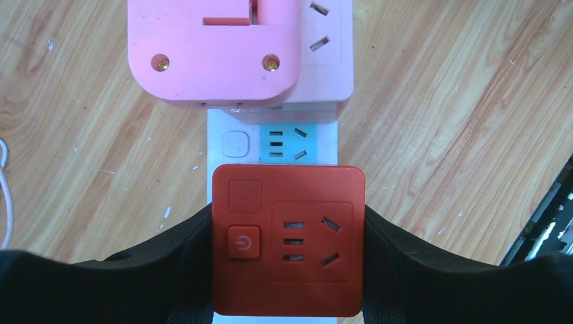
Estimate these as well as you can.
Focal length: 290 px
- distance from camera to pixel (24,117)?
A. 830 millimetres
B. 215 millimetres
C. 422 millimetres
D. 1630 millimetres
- B.
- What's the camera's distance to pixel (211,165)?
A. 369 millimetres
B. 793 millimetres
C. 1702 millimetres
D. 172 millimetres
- D.
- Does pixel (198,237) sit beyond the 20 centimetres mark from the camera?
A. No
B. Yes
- A.
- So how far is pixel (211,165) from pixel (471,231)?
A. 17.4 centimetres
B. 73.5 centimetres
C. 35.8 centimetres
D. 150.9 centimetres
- A.
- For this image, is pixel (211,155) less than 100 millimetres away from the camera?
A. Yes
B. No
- B.
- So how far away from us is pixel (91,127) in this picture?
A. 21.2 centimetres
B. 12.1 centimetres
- A.
